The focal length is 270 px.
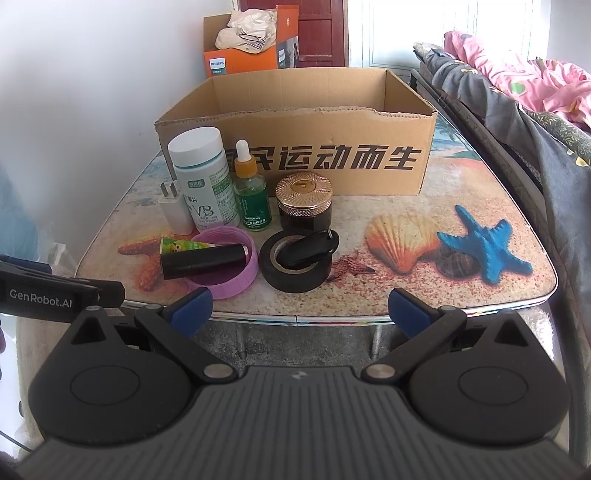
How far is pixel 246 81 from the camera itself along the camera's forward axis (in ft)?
1.368

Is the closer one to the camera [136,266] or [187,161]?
[187,161]

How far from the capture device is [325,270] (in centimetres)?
23.2

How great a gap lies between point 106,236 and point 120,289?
0.691ft

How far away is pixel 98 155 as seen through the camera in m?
0.786

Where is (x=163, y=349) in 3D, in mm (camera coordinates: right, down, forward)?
(-36, 33, 63)

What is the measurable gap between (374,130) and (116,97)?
103.6cm

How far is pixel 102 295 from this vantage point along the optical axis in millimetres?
126

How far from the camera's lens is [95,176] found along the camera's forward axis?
787 millimetres

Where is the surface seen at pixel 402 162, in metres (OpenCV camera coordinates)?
(0.114, -0.070, 0.284)

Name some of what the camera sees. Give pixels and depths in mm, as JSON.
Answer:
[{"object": "table", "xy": [375, 292], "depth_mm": 226}, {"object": "cardboard box", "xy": [295, 147], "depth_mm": 277}]

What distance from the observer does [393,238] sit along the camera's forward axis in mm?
270

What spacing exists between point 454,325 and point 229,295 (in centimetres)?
18.9

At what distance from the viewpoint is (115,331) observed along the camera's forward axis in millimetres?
64

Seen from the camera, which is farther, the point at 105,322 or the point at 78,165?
the point at 78,165

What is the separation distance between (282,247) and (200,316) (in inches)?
5.90

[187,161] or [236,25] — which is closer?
[187,161]

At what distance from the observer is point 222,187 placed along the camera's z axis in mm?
254
